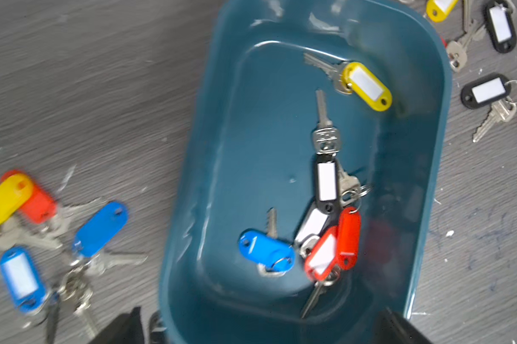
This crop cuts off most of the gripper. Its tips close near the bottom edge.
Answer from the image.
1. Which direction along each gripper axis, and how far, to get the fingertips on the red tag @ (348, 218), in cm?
You'd move 8.4 cm right, 5.7 cm down and 13.9 cm forward.
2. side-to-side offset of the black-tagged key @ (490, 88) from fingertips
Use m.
Approximately 0.222 m right.
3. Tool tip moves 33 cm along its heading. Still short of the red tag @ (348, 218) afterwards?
No
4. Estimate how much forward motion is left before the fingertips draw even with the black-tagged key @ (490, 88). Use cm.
Roughly 20.5 cm ahead of the tips.
